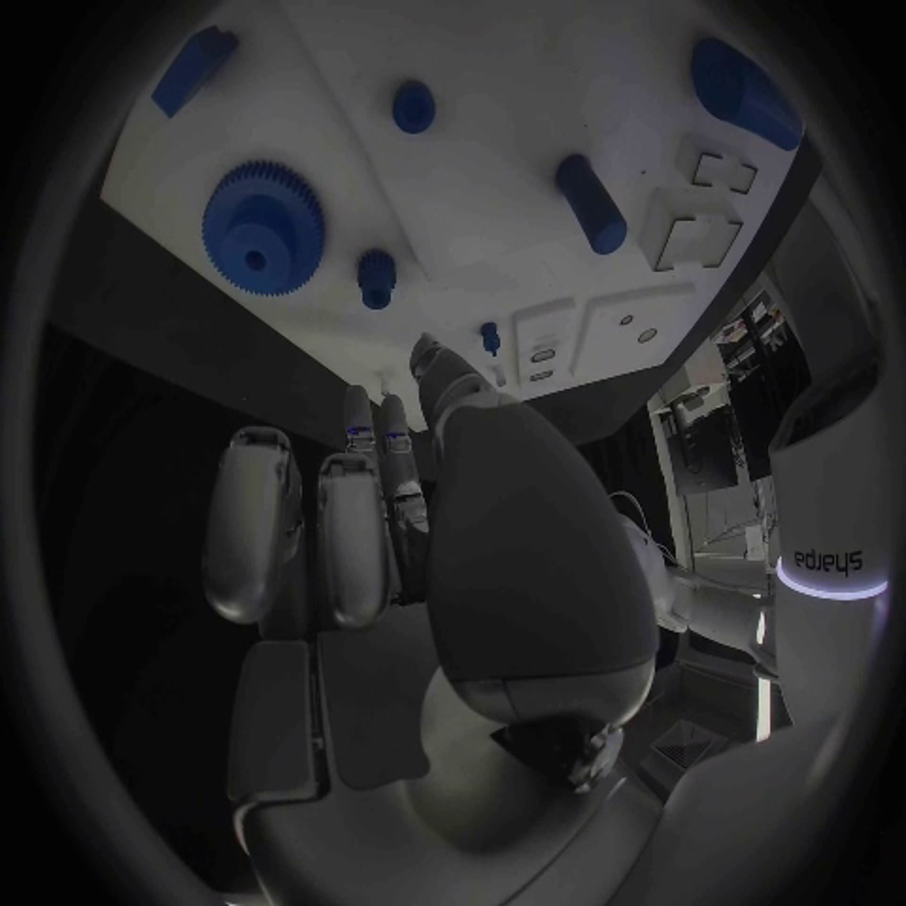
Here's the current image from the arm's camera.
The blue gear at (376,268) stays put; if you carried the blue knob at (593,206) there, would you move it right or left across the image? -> left
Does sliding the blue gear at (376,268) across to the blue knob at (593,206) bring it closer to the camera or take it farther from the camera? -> closer
